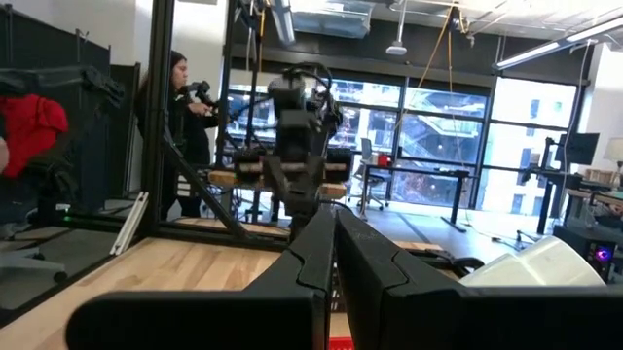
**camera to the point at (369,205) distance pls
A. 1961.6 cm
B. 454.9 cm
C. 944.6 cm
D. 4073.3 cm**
B.

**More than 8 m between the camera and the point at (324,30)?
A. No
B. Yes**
A.

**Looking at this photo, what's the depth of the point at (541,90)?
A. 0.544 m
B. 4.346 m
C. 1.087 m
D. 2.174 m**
B.

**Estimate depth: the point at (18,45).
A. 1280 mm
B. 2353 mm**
B.

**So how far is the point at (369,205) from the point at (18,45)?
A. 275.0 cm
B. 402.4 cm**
B.

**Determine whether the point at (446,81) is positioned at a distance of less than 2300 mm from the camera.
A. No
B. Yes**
A.

